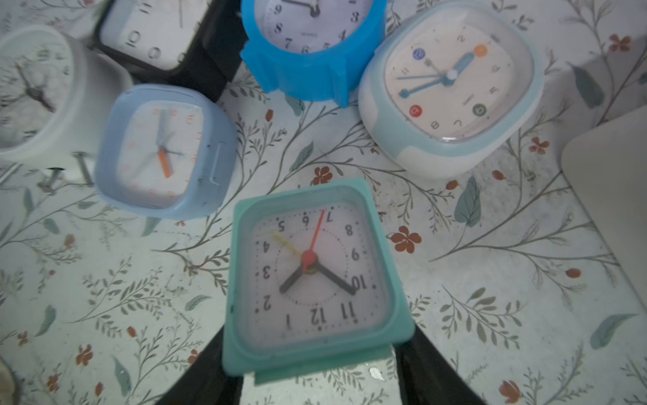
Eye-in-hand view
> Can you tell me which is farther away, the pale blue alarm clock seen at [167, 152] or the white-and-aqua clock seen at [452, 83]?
Looks like the pale blue alarm clock.
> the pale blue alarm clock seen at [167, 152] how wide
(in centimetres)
Close to 10.2 centimetres.
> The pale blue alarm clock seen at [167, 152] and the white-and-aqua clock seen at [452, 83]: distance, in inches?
Best guess: 8.1 inches.
